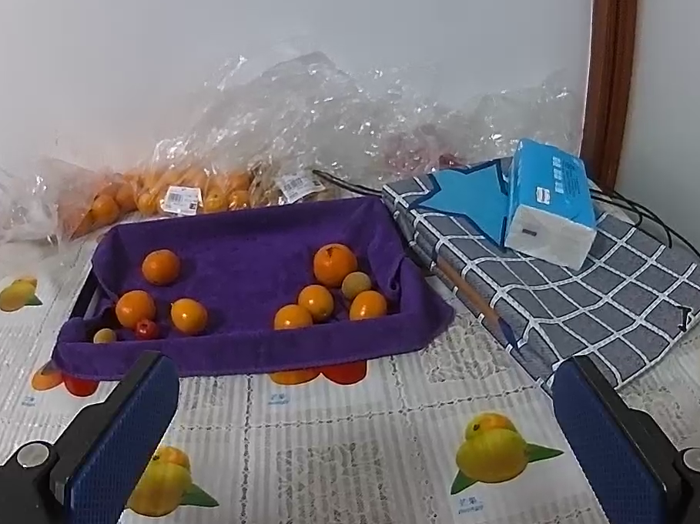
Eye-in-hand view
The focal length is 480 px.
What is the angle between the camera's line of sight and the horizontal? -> about 36°
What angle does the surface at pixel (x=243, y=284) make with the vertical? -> about 88°
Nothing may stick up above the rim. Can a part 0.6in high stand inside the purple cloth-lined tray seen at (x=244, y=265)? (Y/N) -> Y
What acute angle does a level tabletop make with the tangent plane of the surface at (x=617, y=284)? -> about 12°
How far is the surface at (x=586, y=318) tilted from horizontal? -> about 12°
